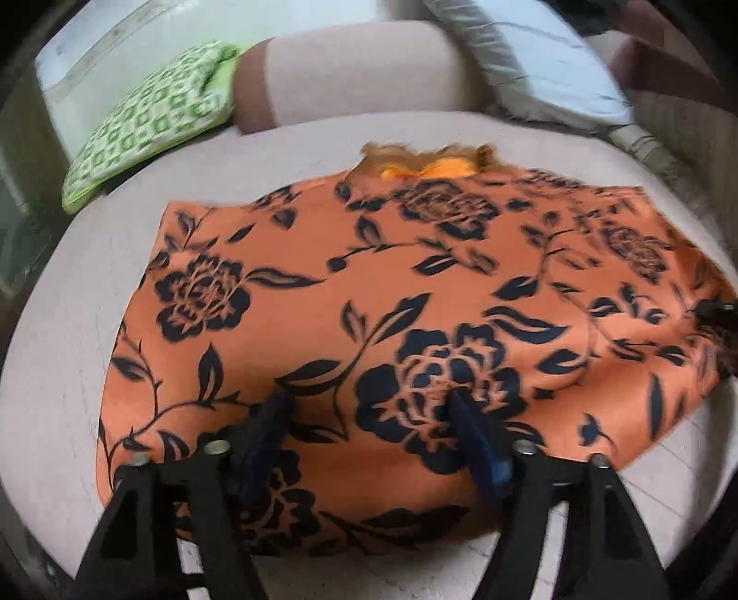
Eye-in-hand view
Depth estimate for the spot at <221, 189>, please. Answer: 353 millimeters.
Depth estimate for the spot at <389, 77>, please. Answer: 432 millimeters.
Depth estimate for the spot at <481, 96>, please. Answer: 441 millimeters.
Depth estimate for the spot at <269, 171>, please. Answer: 365 millimeters.
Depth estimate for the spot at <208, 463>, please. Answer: 62 millimeters.
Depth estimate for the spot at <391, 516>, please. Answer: 86 millimeters.
